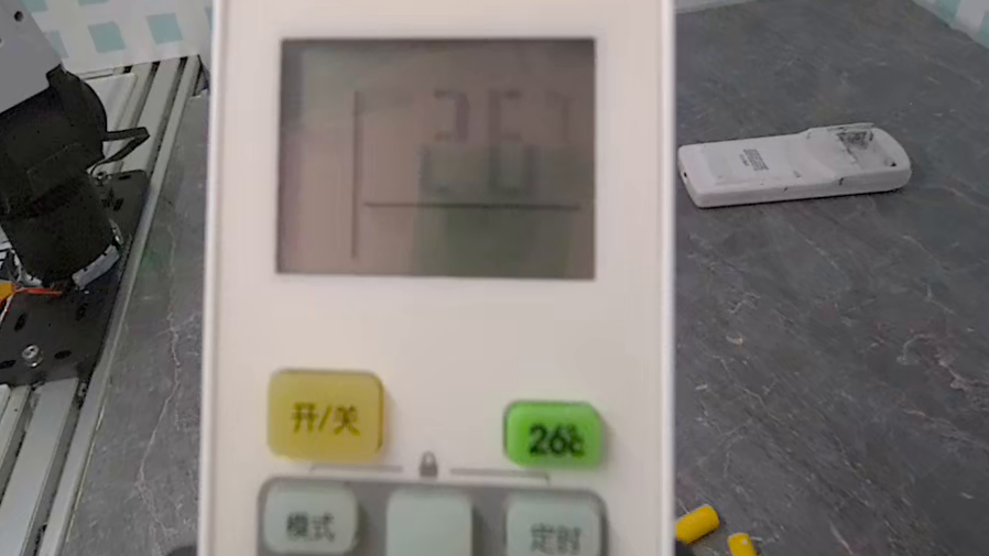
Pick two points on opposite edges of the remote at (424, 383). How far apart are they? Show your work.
Physical span ≈ 5.4 cm
Opposite edges: (202, 383), (673, 385)
Apparent span = √((673 − 202)² + (385 − 383)²) = 471 px
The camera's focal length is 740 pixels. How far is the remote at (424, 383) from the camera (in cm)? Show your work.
Depth = focal length × physical span / apparent span = 740 × 5.4 / 471 = 8.5 cm
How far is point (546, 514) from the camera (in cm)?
8.1
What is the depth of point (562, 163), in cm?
8.4
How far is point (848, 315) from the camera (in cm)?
42.8
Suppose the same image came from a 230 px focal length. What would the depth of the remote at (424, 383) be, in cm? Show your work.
Depth = focal length × physical span / apparent span = 230 × 5.4 / 471 = 2.6 cm
